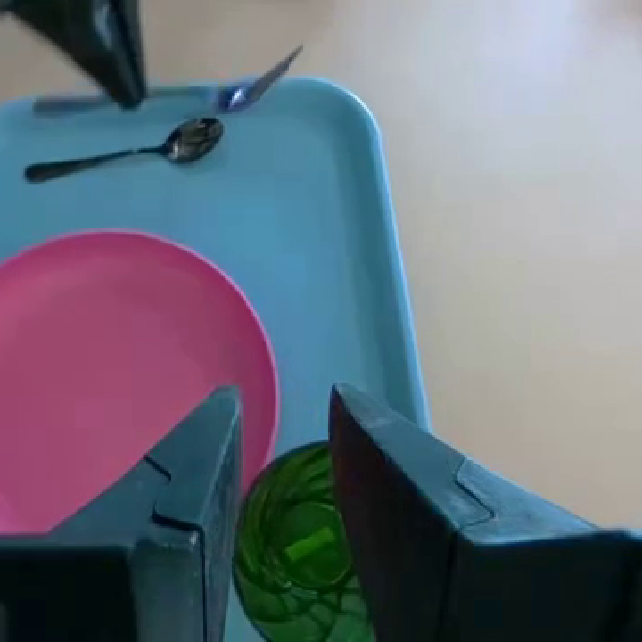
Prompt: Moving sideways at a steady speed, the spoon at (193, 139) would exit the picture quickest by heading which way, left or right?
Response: left

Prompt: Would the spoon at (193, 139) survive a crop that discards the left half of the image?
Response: no

